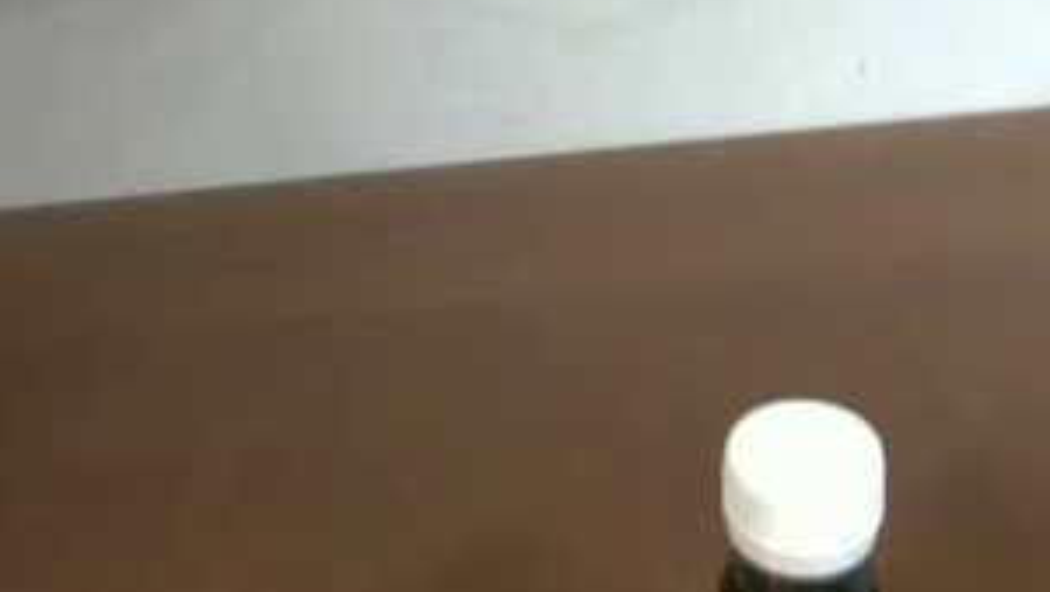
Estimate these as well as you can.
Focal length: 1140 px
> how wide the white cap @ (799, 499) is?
2.9cm
